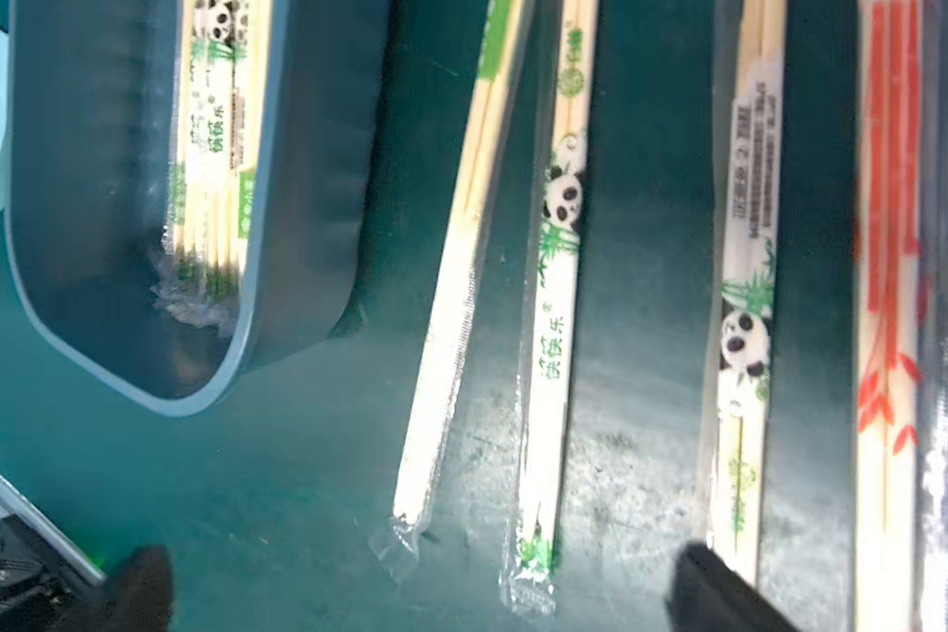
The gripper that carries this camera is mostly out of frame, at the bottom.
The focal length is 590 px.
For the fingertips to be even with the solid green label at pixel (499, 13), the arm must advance 5.5 in.
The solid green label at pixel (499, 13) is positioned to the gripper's right.
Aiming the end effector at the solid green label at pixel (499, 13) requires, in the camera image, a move up.
